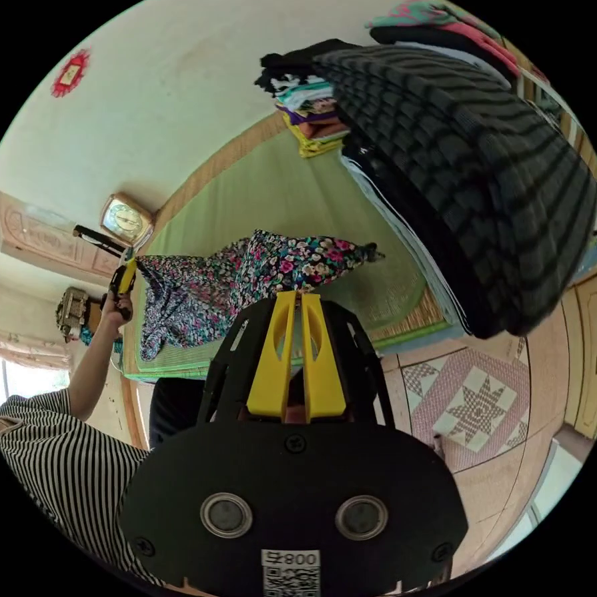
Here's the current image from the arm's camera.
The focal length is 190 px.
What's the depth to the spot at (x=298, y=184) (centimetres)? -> 36cm or so.
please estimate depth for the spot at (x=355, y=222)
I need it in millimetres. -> It's 280mm away.
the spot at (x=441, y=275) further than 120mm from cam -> yep
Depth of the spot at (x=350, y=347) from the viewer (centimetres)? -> Maybe 8cm.
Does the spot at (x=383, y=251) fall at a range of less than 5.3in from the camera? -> nope
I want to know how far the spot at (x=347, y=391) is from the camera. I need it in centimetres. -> Looks like 6cm.
